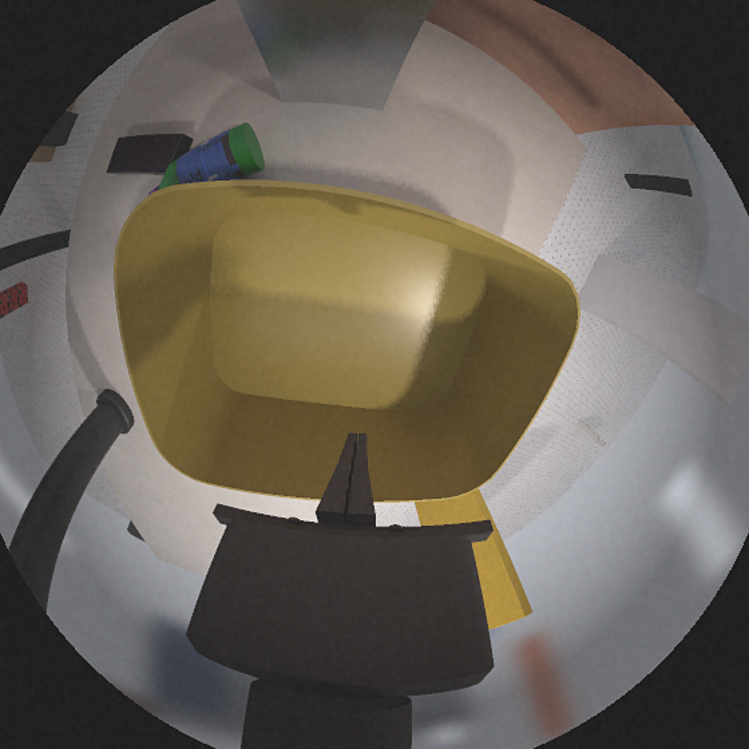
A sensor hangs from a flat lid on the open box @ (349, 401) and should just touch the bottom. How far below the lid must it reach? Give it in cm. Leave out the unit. 15
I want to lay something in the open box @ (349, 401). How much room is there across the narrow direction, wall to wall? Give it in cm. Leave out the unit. 23
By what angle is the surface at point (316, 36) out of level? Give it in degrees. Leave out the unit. 90
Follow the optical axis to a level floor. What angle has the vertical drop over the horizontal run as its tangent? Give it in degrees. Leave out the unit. 59
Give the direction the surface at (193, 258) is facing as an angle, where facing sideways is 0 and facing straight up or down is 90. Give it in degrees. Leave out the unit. 0
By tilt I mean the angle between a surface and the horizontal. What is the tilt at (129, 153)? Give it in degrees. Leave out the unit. 0
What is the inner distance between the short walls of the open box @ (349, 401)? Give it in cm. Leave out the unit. 32
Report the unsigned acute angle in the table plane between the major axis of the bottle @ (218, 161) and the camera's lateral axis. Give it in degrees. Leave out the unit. 13
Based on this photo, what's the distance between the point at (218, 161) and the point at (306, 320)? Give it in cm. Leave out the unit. 19
